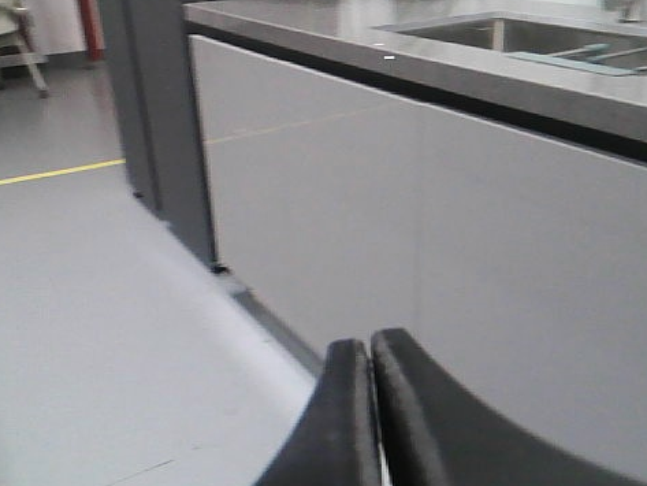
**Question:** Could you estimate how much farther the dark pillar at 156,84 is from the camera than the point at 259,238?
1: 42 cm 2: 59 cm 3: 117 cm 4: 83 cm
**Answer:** 1

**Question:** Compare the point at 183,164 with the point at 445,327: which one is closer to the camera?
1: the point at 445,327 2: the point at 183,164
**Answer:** 1

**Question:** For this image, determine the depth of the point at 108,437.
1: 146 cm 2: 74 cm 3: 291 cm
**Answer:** 1

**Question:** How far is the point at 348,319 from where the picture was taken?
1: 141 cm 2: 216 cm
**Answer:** 1

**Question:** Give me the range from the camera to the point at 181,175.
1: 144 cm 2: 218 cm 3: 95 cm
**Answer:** 2

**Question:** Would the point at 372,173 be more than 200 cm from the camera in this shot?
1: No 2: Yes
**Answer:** 1

